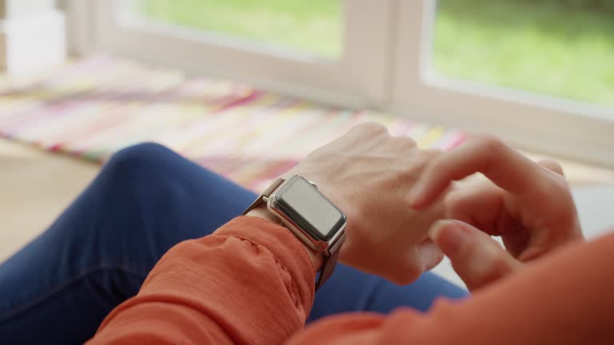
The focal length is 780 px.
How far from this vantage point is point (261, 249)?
0.70 metres

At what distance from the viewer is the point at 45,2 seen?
2920 mm

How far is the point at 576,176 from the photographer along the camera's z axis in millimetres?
2150

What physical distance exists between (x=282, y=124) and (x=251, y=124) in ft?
0.32

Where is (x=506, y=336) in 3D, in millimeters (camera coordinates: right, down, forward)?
(83, 68, 326)

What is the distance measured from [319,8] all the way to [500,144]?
2.38m

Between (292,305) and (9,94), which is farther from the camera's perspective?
(9,94)

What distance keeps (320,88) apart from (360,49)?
22 cm

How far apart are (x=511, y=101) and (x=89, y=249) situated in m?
1.58

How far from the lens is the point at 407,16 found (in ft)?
7.89

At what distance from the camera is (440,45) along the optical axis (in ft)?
8.83

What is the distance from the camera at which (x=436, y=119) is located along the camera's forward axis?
246 centimetres

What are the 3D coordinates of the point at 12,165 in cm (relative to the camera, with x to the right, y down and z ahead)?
(-82, -2, 218)

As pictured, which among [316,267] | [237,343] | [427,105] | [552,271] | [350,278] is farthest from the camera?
[427,105]

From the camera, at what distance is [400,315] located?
357mm

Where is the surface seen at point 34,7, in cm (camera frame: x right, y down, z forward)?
(-100, -61, 287)

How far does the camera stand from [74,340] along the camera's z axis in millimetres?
1044

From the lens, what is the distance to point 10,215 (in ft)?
6.35

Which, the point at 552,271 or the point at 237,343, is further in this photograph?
the point at 237,343

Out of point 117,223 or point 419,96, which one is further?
point 419,96

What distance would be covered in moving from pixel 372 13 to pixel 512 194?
177 cm

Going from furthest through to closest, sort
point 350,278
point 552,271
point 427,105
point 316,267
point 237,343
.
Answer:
point 427,105
point 350,278
point 316,267
point 237,343
point 552,271

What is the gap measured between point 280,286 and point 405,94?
74.4 inches
